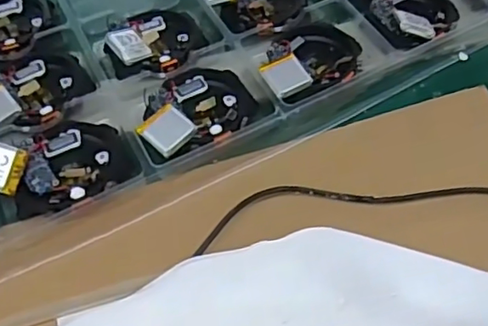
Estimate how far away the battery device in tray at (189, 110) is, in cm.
29.9
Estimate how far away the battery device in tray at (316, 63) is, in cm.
32.0
